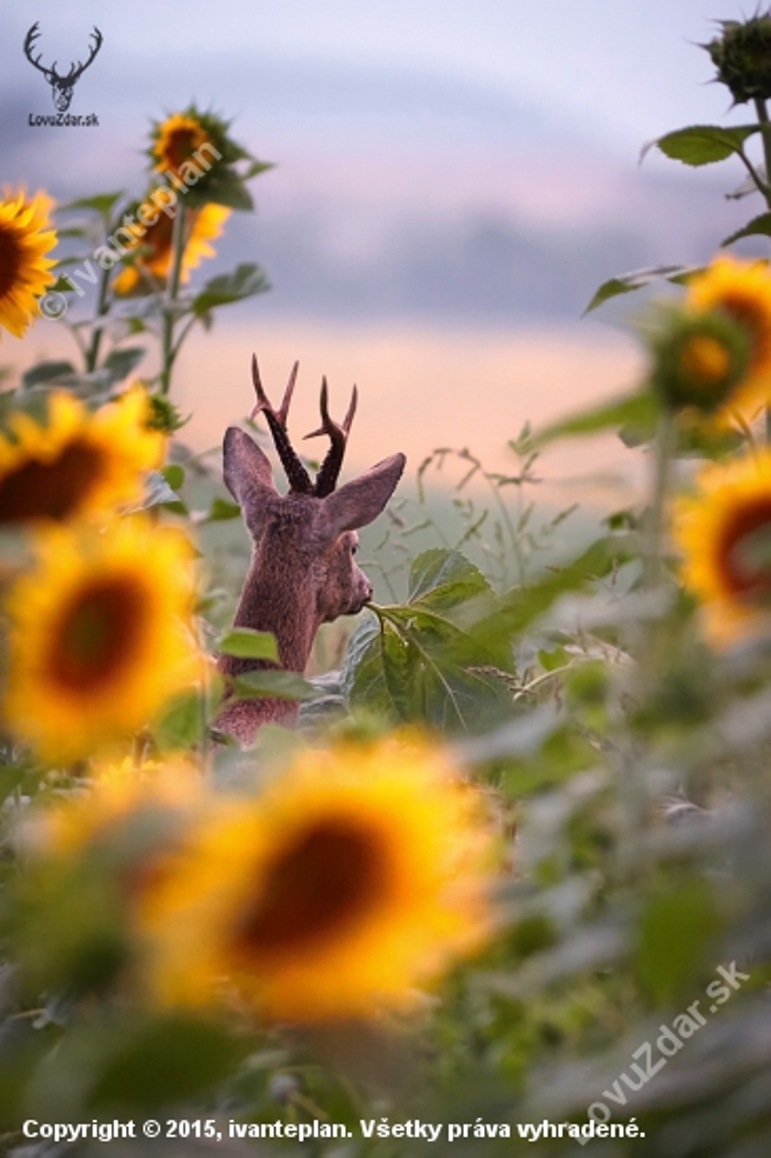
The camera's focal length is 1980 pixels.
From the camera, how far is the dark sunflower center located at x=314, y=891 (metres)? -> 1.17 m
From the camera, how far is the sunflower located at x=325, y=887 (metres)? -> 1.17 m
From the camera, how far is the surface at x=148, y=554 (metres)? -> 1.33 m
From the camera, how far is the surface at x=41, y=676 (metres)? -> 1.31 m
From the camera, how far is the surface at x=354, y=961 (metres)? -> 1.16 m
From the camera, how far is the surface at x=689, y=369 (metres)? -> 1.26 m
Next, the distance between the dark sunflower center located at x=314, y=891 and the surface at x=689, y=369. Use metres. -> 0.40 m
